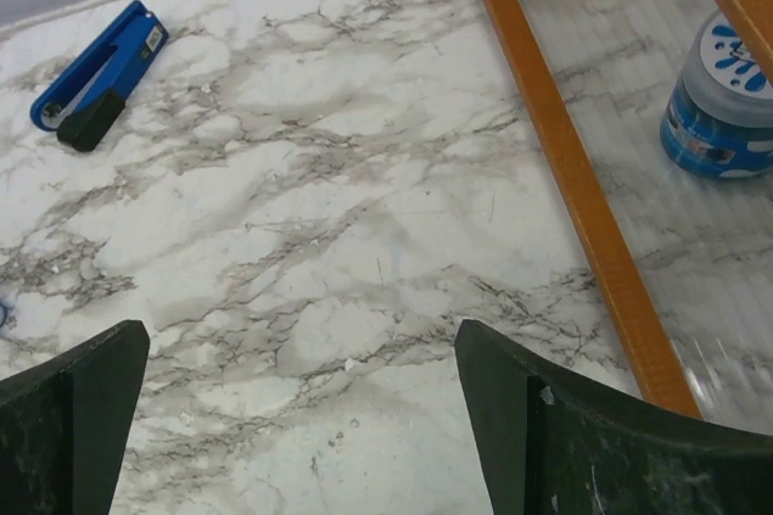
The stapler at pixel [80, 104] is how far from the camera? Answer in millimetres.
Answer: about 477 millimetres
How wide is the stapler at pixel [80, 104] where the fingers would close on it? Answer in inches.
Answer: about 2.4 inches
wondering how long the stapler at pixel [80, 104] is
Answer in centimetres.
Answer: about 13.8 centimetres
